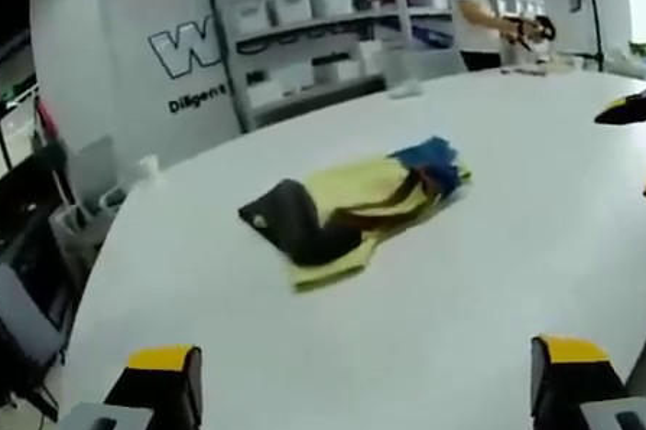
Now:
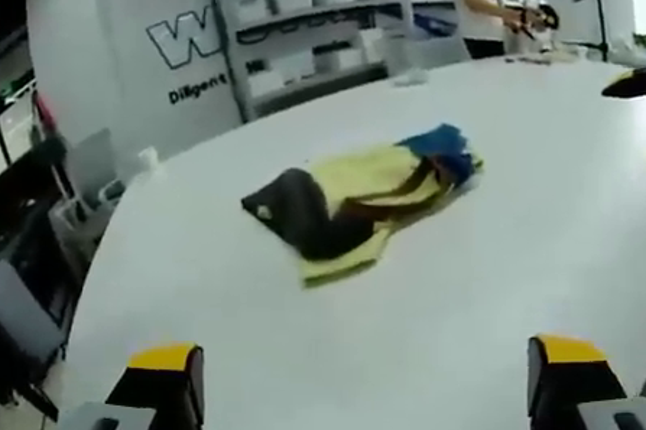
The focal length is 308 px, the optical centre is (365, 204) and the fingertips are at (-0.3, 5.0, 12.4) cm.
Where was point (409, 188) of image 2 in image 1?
[398, 199]
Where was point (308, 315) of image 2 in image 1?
[300, 319]
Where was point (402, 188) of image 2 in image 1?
[391, 199]
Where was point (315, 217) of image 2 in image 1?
[307, 226]
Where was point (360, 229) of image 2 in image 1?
[350, 237]
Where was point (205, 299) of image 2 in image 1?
[203, 303]
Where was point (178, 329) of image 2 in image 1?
[176, 332]
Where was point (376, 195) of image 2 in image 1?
[366, 206]
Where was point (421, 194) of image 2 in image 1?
[409, 204]
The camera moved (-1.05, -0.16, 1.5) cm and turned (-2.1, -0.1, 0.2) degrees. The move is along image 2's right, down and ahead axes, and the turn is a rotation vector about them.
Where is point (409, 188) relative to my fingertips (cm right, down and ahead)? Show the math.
In image 1: (398, 199)
Lens distortion: small
With the camera's turn undone = (398, 199) rotated by (2.1, 0.1, -0.2) degrees = (399, 188)
Shift in x = 399 − 409 = -10 px
Pixels from centre = 399 − 365 = 34 px
Depth = (focal length × move right − pixels from centre × move ahead) ÷ shift = (308 × (-1.05) − 34 × 1.5) ÷ (-10) = (-323.4 − 51) ÷ (-10) = -374.4 ÷ (-10) = 37.4 cm
Right of the camera = (x − centre x) × depth ÷ focal length = (409 − 365) × 37.4 ÷ 308 = 5.3 cm
Down from the camera = (y − centre y) × depth ÷ focal length = (188 − 204) × 37.4 ÷ 308 = -1.9 cm
From the fingertips = (right, down, depth) − fingertips = (5.3, -1.9, 37.4) − (-0.3, 5.0, 12.4) = (5.6, -6.9, 25.0) cm
Between the fingers? no
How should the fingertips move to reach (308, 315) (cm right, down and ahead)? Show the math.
In image 1: (300, 319)
Lens distortion: small
With the camera's turn undone = (300, 319) rotated by (2.1, 0.1, -0.2) degrees = (302, 306)
Shift in y = 306 − 315 = -9 px, too small to triangulate
Depth ≈ 26.0 cm
Right of the camera ≈ -5.1 cm
Down from the camera ≈ 9.9 cm
From the fingertips = (right, down, depth) − fingertips = (-5.1, 9.9, 26.0) − (-0.3, 5.0, 12.4) = (-4.8, 4.9, 13.6) cm
Between the fingers? no
